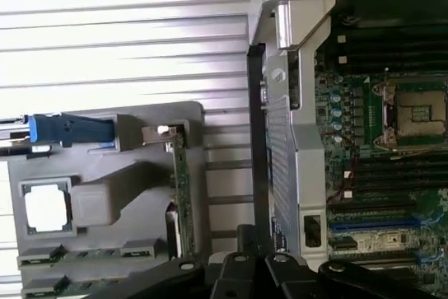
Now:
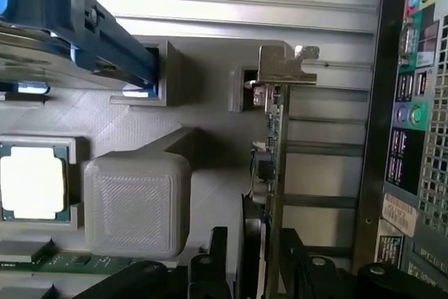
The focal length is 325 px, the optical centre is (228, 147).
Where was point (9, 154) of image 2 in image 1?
[30, 191]
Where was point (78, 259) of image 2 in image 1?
[79, 254]
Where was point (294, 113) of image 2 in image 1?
[208, 144]
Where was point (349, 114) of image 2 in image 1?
[242, 141]
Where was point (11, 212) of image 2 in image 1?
[34, 228]
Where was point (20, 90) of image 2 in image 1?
[33, 151]
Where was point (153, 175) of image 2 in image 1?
[97, 190]
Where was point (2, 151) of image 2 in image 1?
[26, 190]
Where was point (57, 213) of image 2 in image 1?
[63, 226]
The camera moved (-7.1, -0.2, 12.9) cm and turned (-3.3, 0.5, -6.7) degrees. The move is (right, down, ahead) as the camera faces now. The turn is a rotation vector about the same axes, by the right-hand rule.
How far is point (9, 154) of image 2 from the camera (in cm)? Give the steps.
In image 1: (30, 191)
Lens distortion: small
With the camera's turn undone = (30, 191) rotated by (3.3, -0.5, 6.7) degrees = (24, 149)
Disparity in x = 24 - 9 = 15 px
Pixels from centre = 24 - 228 = -204 px
Depth = (focal length * move right - pixels from centre * move ahead) / disparity = (325 * (-7.1) - (-204) * 12.9) / 15 = (-2307.5 - (-2631.6)) / 15 = 324.1 / 15 = 21.6 cm
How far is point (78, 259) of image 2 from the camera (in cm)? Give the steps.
In image 1: (79, 254)
Lens distortion: small
With the camera's turn undone = (79, 254) rotated by (3.3, -0.5, 6.7) degrees = (68, 216)
Disparity in y = 216 - 259 = -43 px
Pixels from centre = 216 - 147 = 69 px
Depth = (focal length * move down - pixels from centre * move ahead) / disparity = (325 * (-0.2) - 69 * 12.9) / (-43) = (-65 - 890.1) / (-43) = -955.1 / (-43) = 22.2 cm
